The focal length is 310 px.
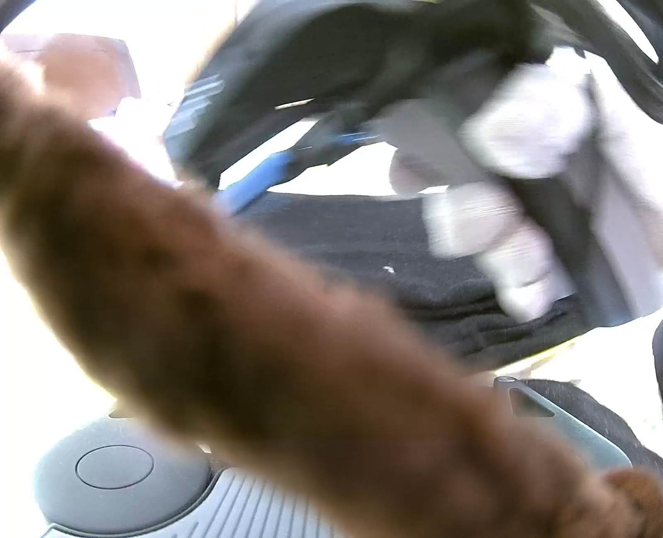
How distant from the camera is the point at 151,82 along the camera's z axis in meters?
1.247
